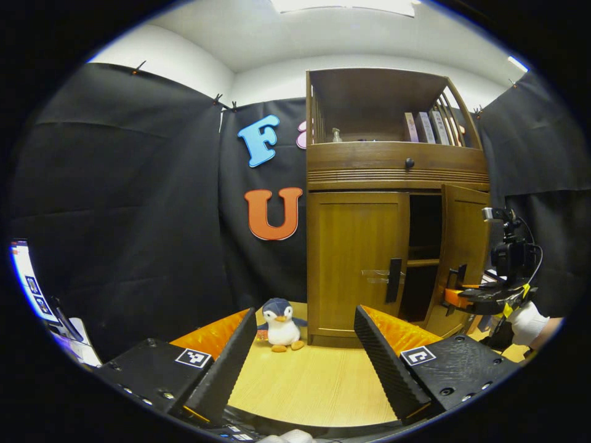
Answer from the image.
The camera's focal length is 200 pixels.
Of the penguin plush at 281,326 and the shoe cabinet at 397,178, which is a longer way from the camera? The penguin plush.
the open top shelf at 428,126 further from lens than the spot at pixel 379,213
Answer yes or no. Yes.
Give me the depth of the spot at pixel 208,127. 88.9 centimetres.
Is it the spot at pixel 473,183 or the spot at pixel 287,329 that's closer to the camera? The spot at pixel 473,183.
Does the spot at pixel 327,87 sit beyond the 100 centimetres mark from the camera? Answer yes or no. No.
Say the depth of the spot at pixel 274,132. 96.9 centimetres.
